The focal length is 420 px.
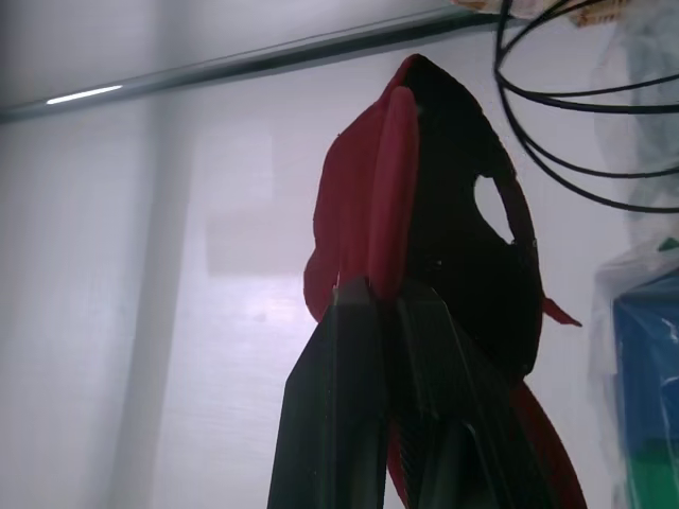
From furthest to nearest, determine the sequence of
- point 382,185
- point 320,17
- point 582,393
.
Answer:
1. point 320,17
2. point 582,393
3. point 382,185

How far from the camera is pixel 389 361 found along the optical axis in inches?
2.83

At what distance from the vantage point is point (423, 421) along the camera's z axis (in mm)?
61

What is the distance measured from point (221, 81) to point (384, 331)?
84.5 centimetres

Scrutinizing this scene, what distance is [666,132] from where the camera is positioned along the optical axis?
467 mm

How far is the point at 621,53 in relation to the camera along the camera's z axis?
51.0cm

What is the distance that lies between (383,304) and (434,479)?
31mm

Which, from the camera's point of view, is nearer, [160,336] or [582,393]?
[582,393]

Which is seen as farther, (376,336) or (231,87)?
(231,87)

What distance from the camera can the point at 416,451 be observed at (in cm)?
6.2

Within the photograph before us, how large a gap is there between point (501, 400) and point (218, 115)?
833 millimetres

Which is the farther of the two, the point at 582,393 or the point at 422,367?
the point at 582,393

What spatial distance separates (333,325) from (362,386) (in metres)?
0.01

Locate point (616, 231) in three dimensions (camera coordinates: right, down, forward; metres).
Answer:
(0.330, -0.030, 0.491)

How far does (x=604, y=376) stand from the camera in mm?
466

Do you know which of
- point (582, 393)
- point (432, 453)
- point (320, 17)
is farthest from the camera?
point (320, 17)

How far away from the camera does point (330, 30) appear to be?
731mm

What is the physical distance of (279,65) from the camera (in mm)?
766

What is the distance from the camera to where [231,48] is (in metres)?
0.80

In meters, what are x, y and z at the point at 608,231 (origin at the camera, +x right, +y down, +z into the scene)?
(0.321, -0.030, 0.494)

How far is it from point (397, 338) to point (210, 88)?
85.6cm

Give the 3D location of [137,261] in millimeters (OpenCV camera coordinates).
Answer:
(-398, 10, 818)

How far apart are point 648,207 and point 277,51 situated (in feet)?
2.11
